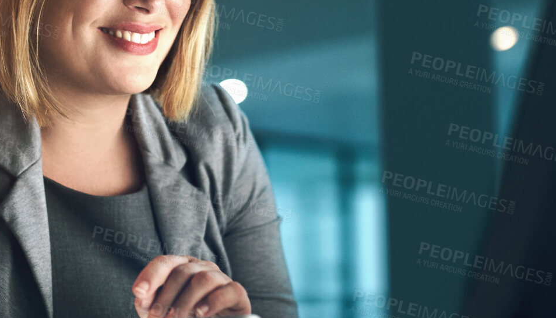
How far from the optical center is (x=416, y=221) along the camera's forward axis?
2340 mm

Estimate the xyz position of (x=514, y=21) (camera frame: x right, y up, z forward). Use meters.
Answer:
(0.78, 0.46, 2.17)

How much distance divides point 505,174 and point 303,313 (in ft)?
3.97

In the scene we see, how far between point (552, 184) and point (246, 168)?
2.24 ft

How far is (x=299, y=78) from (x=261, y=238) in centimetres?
110

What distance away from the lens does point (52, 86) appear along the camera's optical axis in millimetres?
1284

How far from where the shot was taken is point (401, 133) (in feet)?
7.62

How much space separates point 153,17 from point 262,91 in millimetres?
1279

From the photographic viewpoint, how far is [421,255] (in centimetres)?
234

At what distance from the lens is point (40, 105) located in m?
1.26

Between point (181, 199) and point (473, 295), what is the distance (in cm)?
64

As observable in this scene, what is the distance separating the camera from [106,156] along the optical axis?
138cm

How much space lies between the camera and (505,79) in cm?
221

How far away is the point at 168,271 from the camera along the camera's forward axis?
41.6 inches

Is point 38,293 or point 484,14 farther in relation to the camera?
point 484,14

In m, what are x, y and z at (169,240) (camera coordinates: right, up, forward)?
(-0.22, -0.17, 1.32)

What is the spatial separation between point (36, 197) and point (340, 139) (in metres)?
1.44

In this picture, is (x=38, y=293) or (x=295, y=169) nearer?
(x=38, y=293)

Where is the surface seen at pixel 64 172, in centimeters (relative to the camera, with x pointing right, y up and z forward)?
(-44, -3, 131)

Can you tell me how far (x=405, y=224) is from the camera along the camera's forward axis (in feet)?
7.72
